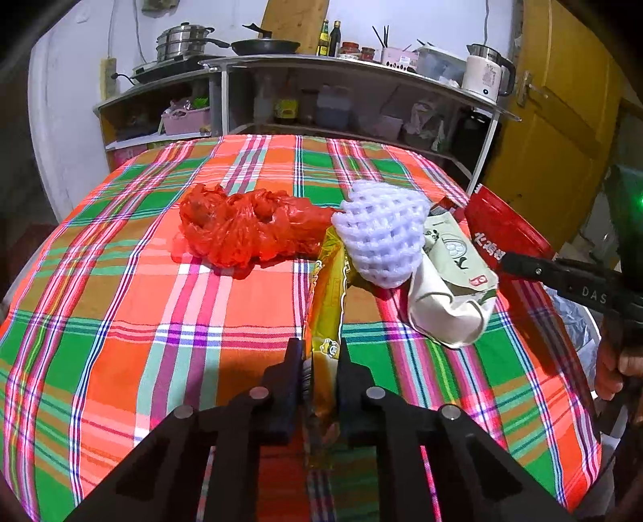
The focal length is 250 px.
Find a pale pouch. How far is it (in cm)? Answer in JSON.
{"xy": [452, 294], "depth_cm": 12.3}
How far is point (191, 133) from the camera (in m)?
0.755
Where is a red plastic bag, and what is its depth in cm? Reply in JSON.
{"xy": [262, 225], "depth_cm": 14.3}
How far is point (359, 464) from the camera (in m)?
0.091
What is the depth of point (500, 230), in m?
0.165
